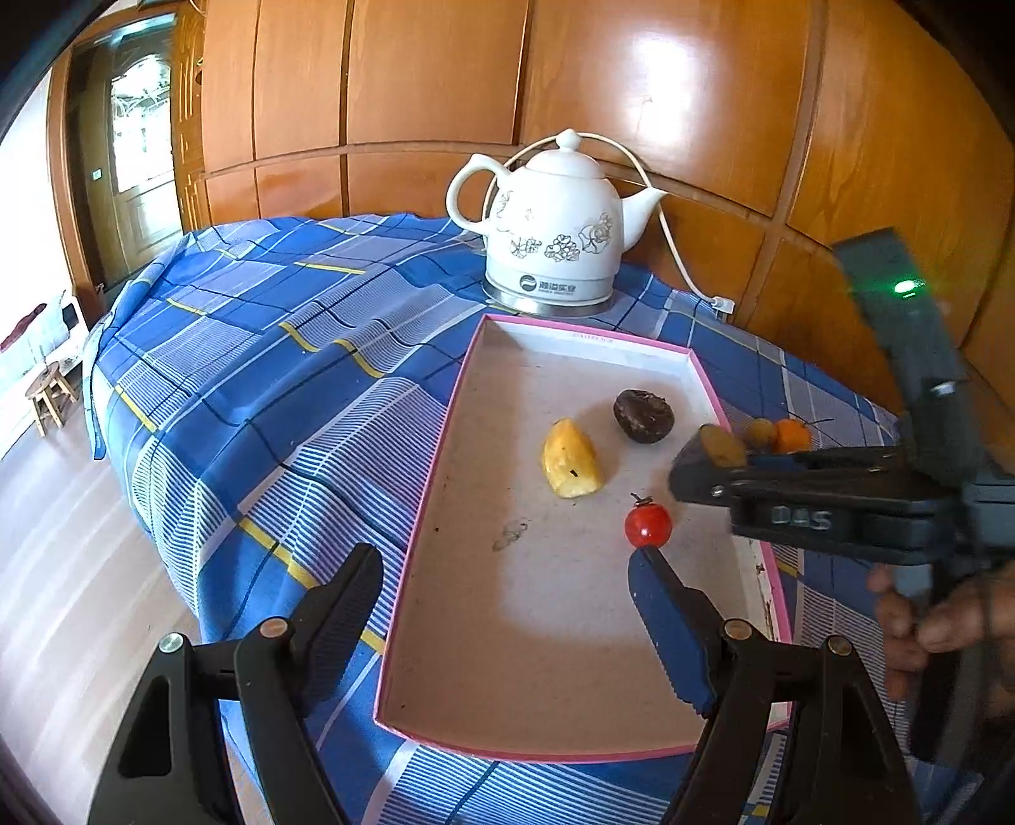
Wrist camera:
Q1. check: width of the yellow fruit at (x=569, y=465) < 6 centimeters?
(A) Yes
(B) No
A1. (A) Yes

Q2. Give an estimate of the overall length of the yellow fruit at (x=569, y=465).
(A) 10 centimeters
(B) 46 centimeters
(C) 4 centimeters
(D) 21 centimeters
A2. (C) 4 centimeters

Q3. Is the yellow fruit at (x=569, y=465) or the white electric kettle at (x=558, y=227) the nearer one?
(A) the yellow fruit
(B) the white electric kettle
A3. (A) the yellow fruit

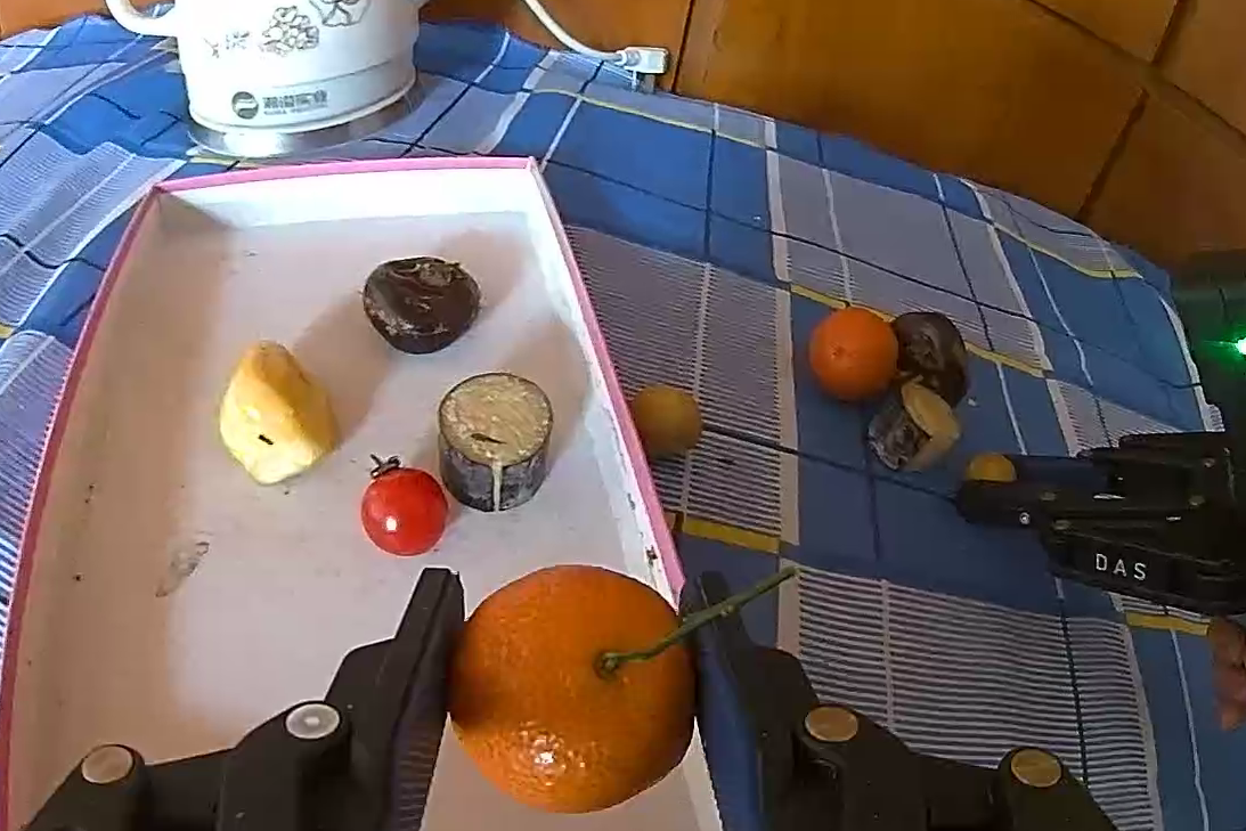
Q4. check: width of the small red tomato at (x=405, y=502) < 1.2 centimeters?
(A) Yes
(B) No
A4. (B) No

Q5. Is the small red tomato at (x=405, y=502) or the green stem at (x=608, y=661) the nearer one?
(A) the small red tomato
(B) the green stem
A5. (B) the green stem

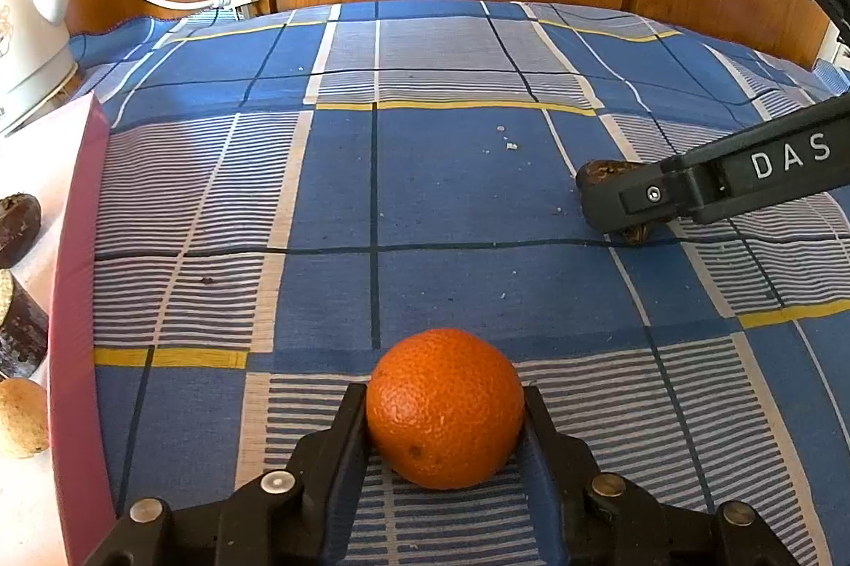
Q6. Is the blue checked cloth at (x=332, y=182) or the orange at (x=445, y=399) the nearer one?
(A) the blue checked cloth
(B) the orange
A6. (B) the orange

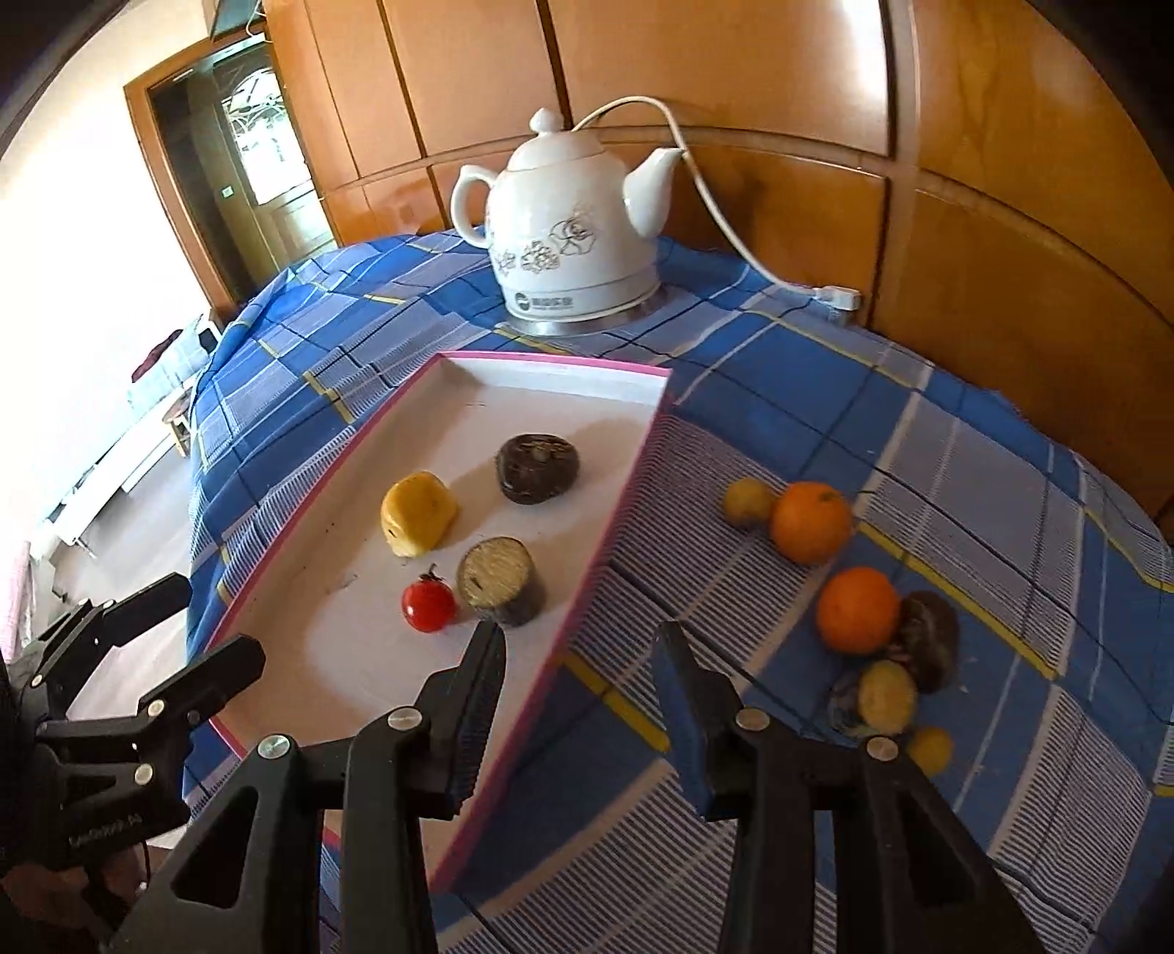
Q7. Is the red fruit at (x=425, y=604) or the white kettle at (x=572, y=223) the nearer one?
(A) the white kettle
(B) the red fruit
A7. (B) the red fruit

